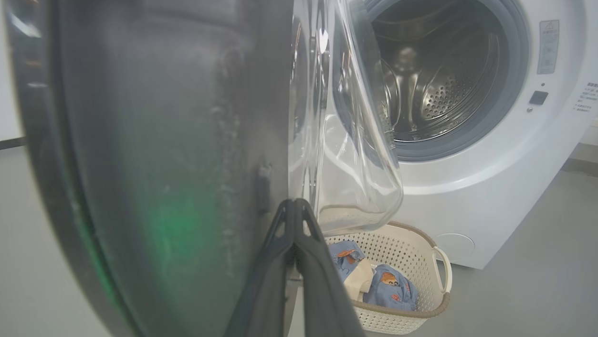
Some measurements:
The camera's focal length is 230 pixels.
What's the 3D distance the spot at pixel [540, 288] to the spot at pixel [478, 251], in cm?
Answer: About 21.4 cm
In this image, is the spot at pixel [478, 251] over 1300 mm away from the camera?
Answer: No
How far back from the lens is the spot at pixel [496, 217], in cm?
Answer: About 50.6 cm
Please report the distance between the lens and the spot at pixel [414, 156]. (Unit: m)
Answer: About 0.510 m
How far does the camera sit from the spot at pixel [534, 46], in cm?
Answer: About 34.6 cm
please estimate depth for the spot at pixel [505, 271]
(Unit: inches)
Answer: About 24.5 in
